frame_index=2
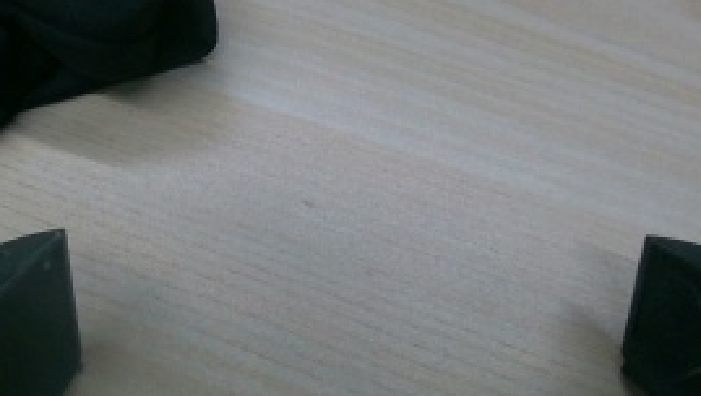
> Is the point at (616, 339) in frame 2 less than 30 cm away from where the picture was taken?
Yes
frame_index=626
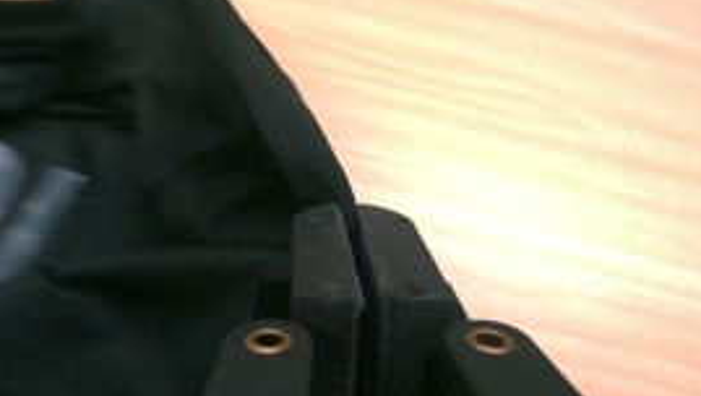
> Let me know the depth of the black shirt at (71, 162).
18.8 cm
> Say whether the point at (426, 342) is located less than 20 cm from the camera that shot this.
Yes
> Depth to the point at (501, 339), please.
7.4 cm
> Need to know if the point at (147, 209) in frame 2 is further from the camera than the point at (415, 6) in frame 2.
No
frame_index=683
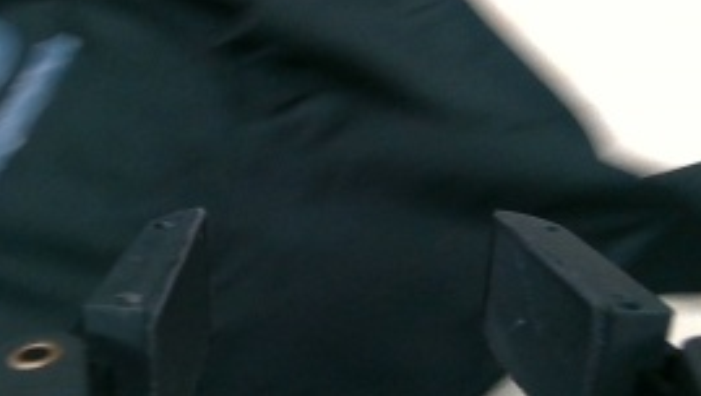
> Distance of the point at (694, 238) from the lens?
20.4 cm
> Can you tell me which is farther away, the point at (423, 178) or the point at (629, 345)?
The point at (423, 178)
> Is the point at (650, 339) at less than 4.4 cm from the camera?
No
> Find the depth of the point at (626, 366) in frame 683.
7.2 cm
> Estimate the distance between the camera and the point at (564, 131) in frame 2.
12.6 cm
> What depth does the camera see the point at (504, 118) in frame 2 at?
12.7 cm
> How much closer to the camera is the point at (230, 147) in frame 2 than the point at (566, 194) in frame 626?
8.5 cm
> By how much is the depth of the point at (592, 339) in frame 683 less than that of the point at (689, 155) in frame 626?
14.6 cm
